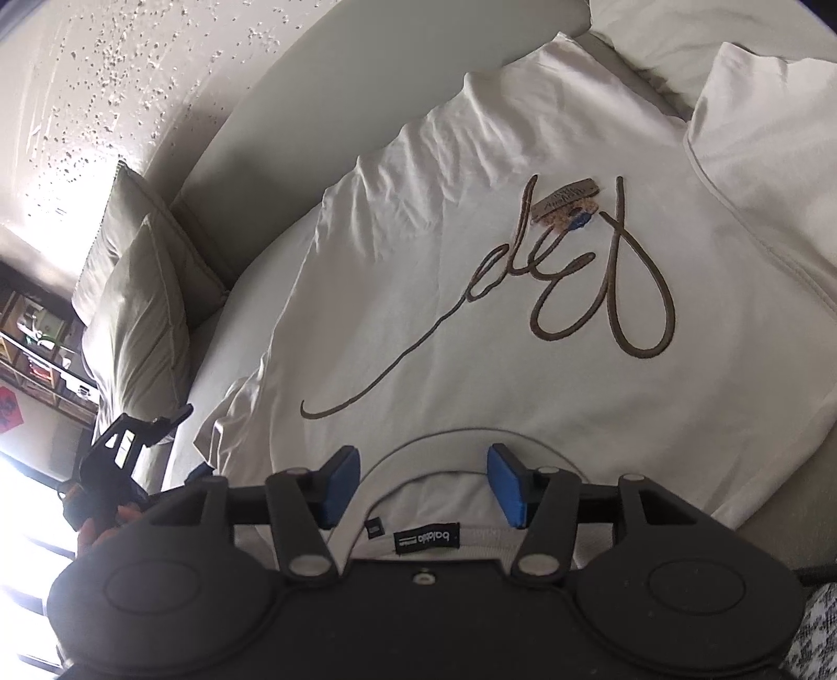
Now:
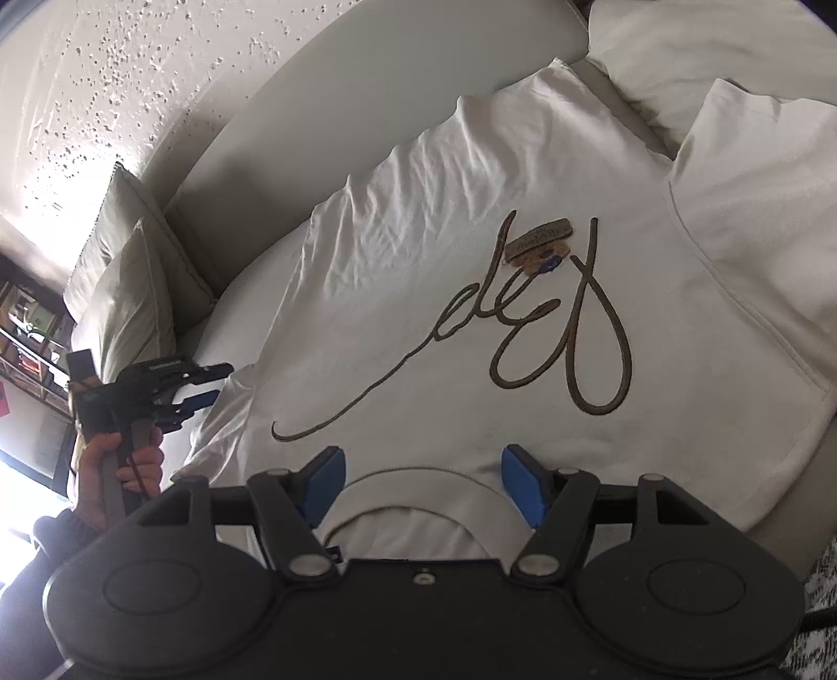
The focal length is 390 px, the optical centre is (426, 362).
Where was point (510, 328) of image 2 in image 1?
[547, 283]
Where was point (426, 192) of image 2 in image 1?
[440, 165]
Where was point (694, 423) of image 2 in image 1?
[742, 362]
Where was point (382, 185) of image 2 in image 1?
[394, 162]
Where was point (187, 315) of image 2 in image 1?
[198, 309]
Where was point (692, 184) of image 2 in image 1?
[711, 141]
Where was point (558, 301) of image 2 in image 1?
[593, 254]
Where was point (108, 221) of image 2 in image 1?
[113, 220]
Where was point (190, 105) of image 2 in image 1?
[191, 100]
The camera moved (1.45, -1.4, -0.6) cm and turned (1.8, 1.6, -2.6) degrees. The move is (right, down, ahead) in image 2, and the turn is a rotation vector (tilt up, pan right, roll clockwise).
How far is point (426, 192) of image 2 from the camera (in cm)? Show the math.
In image 1: (440, 165)
Lens distortion: too large to triangulate
Depth by eye ≈ 38.1 cm
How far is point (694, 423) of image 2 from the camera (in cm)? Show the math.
In image 1: (742, 362)
Lens distortion: too large to triangulate
Depth by eye ≈ 12.1 cm
